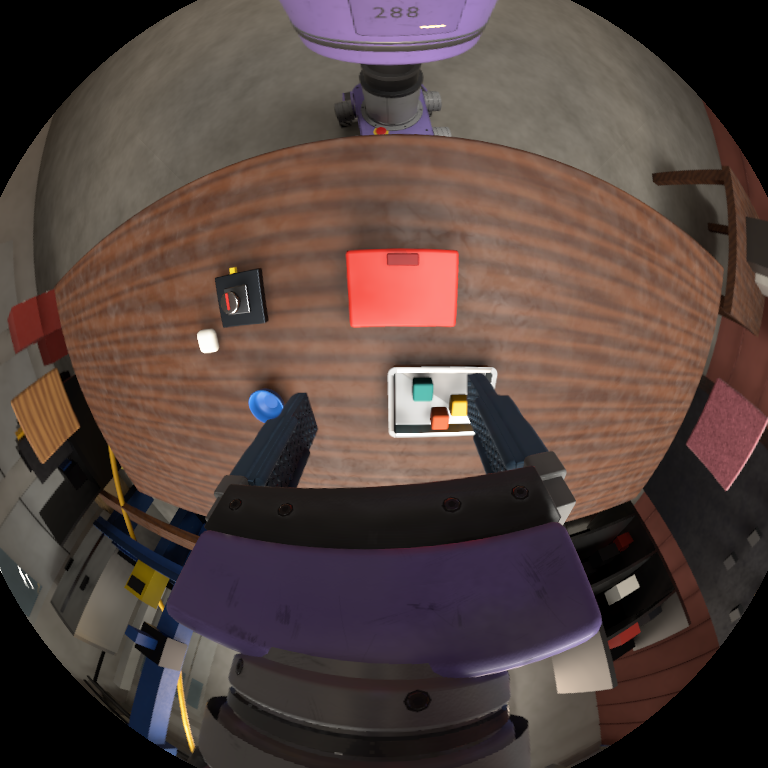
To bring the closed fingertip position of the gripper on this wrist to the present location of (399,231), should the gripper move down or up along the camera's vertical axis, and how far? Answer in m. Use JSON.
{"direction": "up", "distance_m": 0.276}

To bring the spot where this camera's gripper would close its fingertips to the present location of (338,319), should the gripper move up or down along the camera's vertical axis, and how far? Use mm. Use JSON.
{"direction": "up", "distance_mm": 133}

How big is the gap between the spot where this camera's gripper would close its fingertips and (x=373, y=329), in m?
0.345

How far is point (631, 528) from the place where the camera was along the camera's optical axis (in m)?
1.446

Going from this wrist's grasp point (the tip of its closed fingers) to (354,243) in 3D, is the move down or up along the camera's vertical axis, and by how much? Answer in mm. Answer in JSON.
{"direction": "up", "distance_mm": 258}

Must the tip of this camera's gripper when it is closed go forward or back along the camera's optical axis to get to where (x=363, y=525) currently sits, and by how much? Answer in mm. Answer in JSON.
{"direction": "back", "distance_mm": 99}

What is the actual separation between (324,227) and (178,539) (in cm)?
266.3

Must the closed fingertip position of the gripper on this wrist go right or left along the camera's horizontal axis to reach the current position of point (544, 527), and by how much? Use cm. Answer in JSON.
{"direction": "right", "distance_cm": 3.3}

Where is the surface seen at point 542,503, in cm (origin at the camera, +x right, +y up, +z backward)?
(3.8, -2.9, -4.9)

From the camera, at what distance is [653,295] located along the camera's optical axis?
1.247 feet

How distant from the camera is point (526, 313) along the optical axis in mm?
446

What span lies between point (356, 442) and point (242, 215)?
22.19 inches

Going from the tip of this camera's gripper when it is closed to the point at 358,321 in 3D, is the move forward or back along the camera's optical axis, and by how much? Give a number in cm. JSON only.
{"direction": "forward", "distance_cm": 26.4}

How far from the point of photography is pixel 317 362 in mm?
513

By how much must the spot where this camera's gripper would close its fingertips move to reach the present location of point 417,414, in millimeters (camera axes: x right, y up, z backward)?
(71, -55, -406)

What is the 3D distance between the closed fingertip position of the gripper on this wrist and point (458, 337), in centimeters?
36.9

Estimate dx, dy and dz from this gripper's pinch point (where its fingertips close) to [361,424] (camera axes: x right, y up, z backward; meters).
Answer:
(-0.054, -0.081, -0.429)

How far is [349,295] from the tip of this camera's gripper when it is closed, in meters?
0.296

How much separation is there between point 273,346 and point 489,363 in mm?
450

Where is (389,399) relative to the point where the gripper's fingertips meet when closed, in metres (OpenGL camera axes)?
(0.009, -0.019, -0.354)
